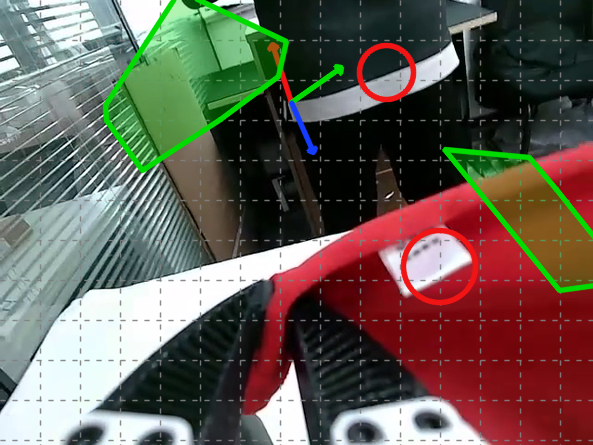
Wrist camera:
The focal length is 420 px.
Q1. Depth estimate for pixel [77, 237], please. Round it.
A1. The depth is 92 cm.

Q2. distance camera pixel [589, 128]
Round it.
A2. That's 198 cm.

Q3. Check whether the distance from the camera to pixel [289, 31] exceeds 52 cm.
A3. yes

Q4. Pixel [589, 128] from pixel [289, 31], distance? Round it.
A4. My estimate is 187 cm.

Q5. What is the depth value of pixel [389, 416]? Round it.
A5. Looks like 7 cm.

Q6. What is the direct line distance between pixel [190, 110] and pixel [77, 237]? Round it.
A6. Around 88 cm.

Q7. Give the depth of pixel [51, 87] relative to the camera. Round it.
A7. I'd say 94 cm.

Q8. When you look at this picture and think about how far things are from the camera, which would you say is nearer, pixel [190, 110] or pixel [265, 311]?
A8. It looks like pixel [265, 311] is nearer.

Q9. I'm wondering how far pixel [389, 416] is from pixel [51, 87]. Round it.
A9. Roughly 108 cm.

